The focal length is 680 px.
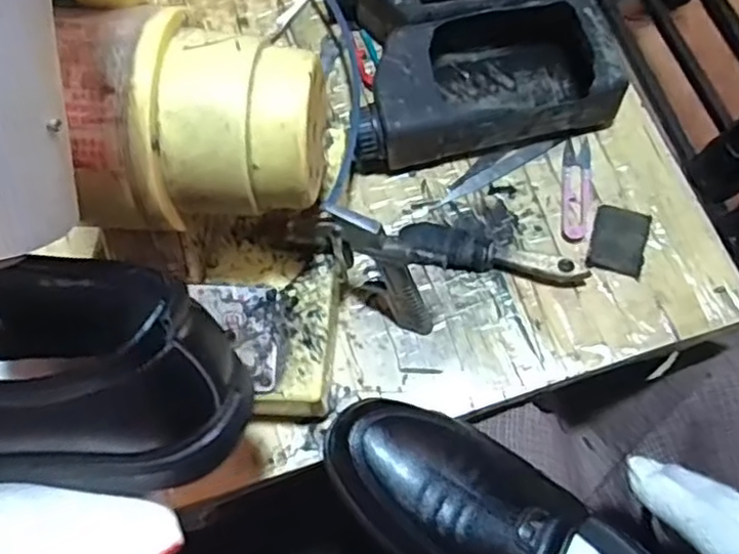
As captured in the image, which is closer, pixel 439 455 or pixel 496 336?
pixel 439 455

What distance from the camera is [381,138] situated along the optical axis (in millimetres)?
532

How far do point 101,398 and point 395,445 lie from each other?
19.6cm

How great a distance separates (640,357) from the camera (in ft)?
1.622

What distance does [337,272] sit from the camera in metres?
0.494

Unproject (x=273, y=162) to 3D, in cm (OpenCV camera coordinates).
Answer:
(-5.0, -6.0, 36.3)

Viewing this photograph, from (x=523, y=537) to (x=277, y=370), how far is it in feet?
0.590

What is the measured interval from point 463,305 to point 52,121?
0.343 m

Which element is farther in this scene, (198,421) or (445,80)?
(445,80)

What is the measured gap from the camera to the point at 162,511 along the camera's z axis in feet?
1.162

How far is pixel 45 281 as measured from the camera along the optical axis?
349mm

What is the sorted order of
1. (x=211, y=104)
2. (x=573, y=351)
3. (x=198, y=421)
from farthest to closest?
(x=573, y=351)
(x=211, y=104)
(x=198, y=421)

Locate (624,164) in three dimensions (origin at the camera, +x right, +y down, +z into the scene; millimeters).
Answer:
(218, -96, 562)

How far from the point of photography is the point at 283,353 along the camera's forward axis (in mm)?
451

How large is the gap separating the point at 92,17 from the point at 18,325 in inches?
6.36

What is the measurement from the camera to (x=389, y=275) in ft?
1.538

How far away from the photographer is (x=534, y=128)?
560 mm

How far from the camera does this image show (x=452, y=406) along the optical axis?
49.0 cm

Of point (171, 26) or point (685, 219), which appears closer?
point (171, 26)

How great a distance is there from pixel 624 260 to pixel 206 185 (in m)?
0.326

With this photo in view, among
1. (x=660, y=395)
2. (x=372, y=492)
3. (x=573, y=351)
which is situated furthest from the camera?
(x=660, y=395)

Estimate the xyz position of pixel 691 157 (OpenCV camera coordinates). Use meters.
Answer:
(0.471, -0.176, 0.957)

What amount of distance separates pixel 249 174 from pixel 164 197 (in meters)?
0.047
